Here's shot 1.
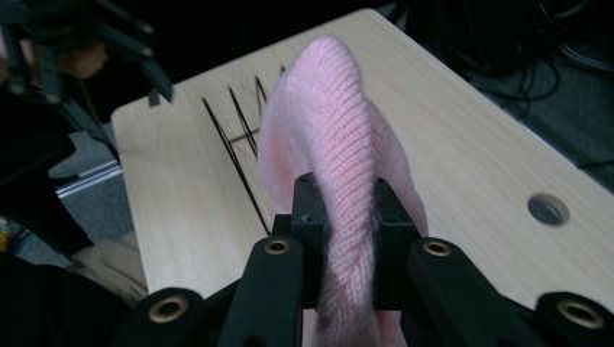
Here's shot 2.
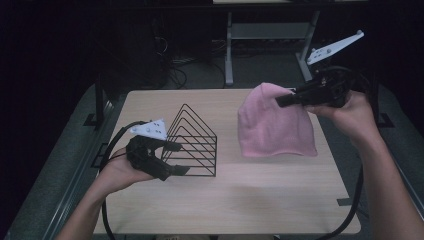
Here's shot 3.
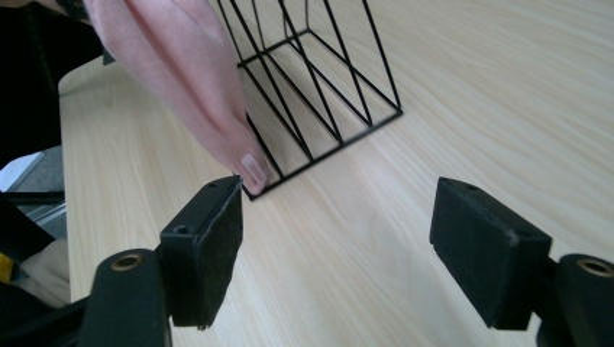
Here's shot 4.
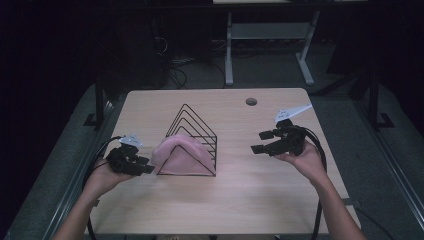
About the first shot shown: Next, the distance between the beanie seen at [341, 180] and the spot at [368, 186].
roughly 0.3 inches
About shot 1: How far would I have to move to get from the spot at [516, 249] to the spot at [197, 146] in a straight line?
roughly 19.2 inches
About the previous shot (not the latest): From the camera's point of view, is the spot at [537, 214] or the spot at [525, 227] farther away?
the spot at [537, 214]
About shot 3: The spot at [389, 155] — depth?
roughly 10.6 inches
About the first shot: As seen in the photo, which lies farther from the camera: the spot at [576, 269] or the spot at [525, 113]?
the spot at [525, 113]
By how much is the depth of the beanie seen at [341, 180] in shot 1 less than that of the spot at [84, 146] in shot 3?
11.4 inches
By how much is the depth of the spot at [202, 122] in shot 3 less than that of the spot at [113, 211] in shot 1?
40.5 inches
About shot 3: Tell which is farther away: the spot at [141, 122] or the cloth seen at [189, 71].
the spot at [141, 122]
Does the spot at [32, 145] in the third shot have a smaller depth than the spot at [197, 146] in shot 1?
no
